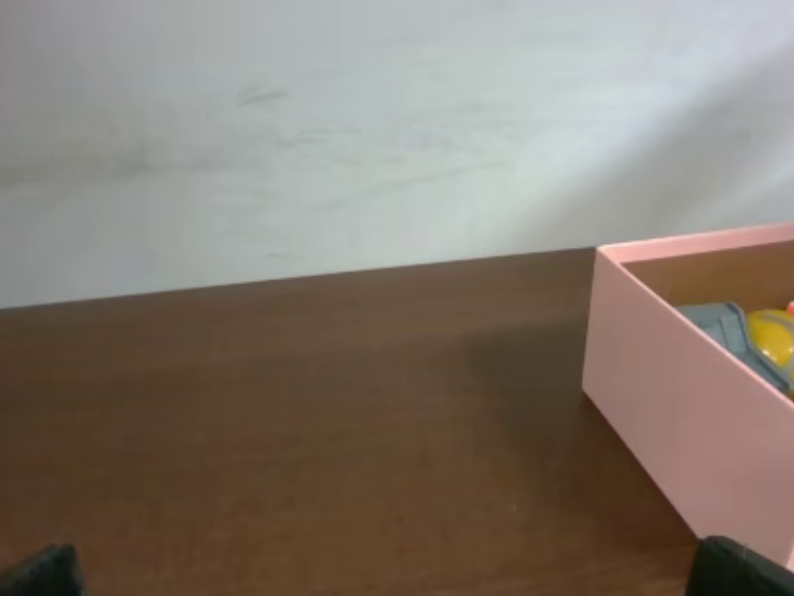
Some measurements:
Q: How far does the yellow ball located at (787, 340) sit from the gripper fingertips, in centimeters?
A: That's about 35.2 centimeters.
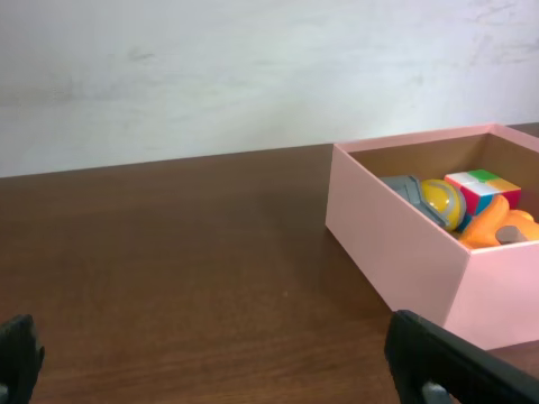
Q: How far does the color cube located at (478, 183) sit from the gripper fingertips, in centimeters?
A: That's about 40.5 centimeters.
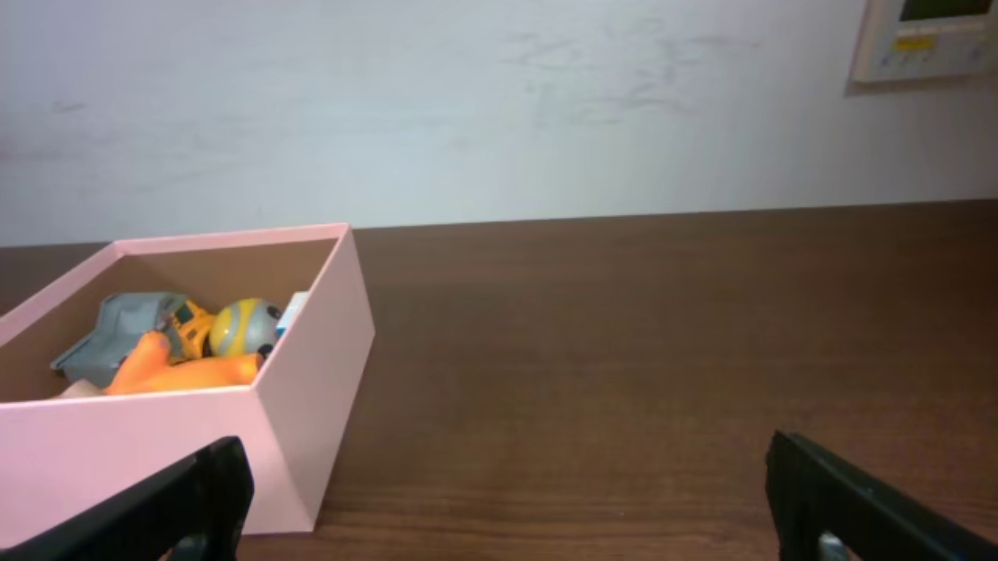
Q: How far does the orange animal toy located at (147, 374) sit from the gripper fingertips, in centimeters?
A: That's about 28.0 centimeters.
